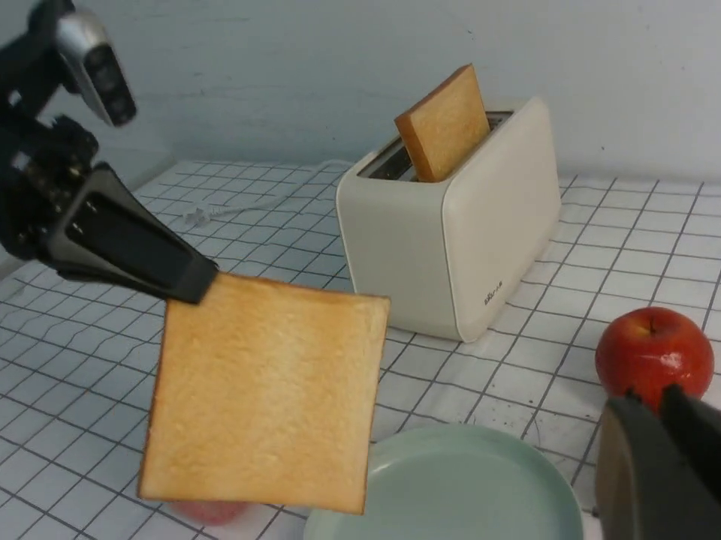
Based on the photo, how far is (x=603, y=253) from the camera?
0.696 m

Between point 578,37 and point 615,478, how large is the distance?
749 millimetres

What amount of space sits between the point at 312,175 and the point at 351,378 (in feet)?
2.401

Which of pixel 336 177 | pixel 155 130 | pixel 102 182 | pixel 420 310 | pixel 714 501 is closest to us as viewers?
pixel 714 501

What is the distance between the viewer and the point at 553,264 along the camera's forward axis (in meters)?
0.701

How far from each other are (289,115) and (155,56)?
272mm

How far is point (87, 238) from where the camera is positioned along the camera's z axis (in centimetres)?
32.2

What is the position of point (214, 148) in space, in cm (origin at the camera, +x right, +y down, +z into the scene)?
(-25.7, -21.5, 121.4)

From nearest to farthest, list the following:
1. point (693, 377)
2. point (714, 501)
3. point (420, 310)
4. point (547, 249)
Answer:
point (714, 501)
point (693, 377)
point (420, 310)
point (547, 249)

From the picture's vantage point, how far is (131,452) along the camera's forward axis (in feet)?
2.018

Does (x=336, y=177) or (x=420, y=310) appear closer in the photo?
(x=420, y=310)

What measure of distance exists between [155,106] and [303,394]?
3.297ft

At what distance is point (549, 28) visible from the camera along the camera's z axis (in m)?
0.764

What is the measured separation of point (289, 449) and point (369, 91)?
0.695 metres

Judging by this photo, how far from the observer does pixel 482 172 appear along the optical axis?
1.788ft

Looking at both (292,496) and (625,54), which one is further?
(625,54)

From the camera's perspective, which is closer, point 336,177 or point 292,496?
point 292,496

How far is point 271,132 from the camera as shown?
3.647ft

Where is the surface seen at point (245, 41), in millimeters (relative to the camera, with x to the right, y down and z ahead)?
(-170, -338, 1023)

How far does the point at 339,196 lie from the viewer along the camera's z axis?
0.571 m

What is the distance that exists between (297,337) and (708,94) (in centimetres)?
58.3

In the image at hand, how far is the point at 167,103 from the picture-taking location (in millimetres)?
1212

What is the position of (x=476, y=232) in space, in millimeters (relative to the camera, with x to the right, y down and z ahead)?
(94, -30, 549)
